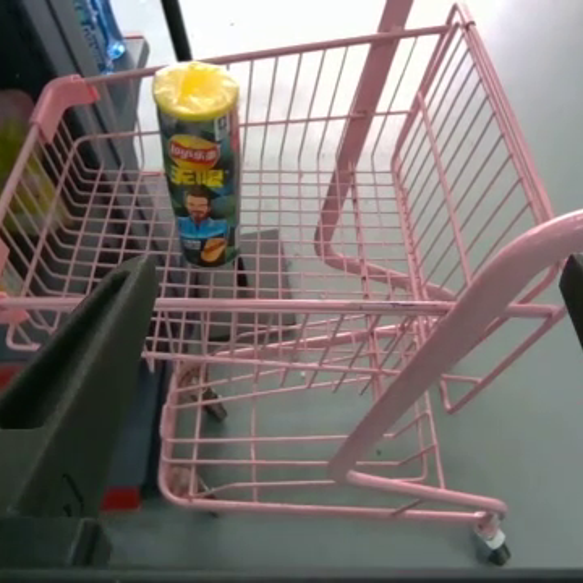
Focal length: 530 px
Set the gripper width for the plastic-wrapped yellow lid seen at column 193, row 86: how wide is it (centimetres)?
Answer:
6.2 cm
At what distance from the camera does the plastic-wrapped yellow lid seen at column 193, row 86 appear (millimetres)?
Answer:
397 mm
